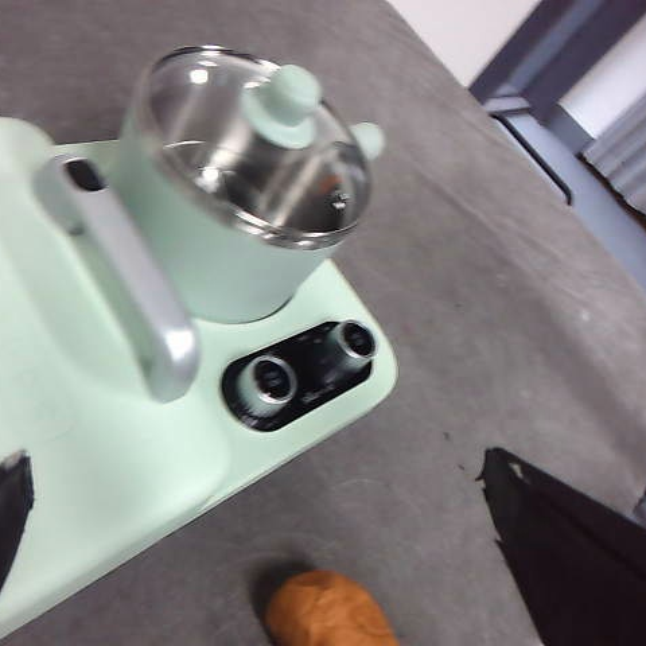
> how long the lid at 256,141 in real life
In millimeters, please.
154 mm
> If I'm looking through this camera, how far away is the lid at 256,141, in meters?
0.362 m
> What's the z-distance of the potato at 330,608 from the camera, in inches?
13.7 in
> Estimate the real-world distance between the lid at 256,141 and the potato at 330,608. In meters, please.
0.274 m
